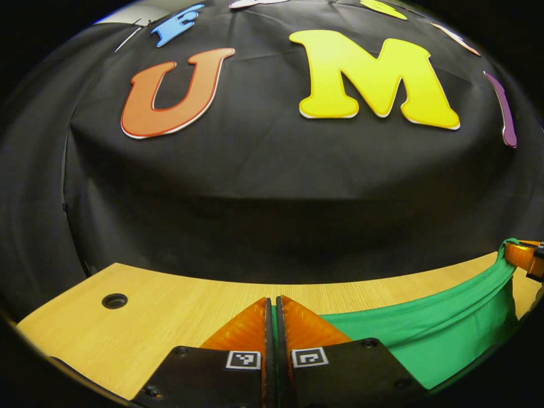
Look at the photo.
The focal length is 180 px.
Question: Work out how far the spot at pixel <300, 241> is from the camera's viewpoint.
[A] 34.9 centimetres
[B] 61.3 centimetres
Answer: A

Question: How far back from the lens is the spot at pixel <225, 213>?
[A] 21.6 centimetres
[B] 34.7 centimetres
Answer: B

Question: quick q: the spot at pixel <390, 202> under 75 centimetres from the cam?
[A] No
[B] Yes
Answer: B

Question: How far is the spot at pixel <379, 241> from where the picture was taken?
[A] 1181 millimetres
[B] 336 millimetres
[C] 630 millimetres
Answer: B

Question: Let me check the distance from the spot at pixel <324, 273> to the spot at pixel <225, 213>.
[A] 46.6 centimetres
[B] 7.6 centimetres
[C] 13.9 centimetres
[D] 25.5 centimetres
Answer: D

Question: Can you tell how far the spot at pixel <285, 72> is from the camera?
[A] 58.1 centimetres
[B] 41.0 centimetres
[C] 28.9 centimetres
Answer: C

